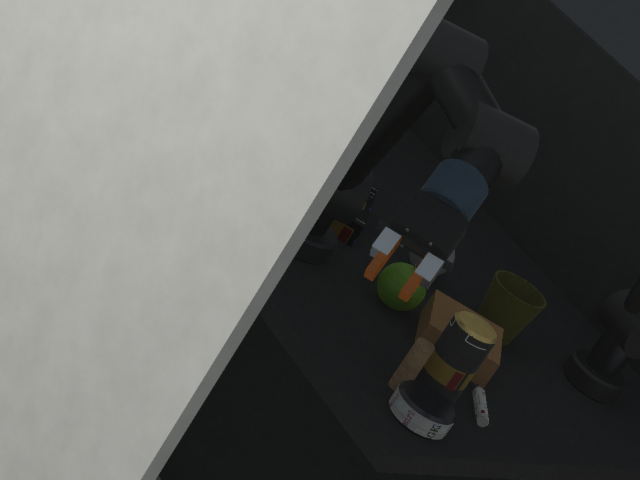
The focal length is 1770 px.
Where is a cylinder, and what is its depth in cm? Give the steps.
Position in the image: (412, 362)
Endpoints: (395, 389), (428, 341)
Apparent span = √((428 − 395)² + (389 − 341)²) = 58 px
True span ≈ 7.8 cm
Distance = focal length × true span ÷ apparent span = 1770 × 7.8 ÷ 58 = 238.0 cm
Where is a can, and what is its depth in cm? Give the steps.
Position in the image: (422, 410)
Endpoints: (395, 391), (449, 429)
Apparent span = √((449 − 395)² + (429 − 391)²) = 66 px
True span ≈ 8.5 cm
Distance = focal length × true span ÷ apparent span = 1770 × 8.5 ÷ 66 = 228.0 cm
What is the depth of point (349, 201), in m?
2.485
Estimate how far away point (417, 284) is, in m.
2.159
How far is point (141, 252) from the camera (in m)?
1.979
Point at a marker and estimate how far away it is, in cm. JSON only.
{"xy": [480, 406], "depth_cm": 238.2}
